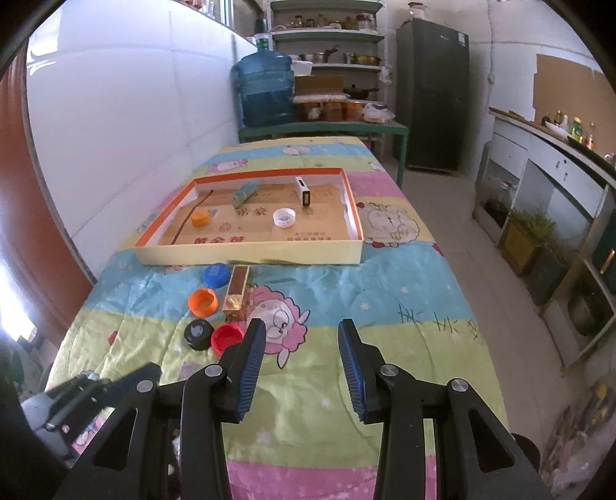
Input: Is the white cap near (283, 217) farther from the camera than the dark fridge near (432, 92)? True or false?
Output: False
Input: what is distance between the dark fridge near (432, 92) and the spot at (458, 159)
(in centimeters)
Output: 71.6 cm
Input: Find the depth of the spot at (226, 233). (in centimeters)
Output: 32.0 cm
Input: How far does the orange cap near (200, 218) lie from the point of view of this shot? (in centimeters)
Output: 33.1 cm
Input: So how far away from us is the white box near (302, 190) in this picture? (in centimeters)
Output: 34.8 cm
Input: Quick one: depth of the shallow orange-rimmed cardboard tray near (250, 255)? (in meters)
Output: 0.263 m
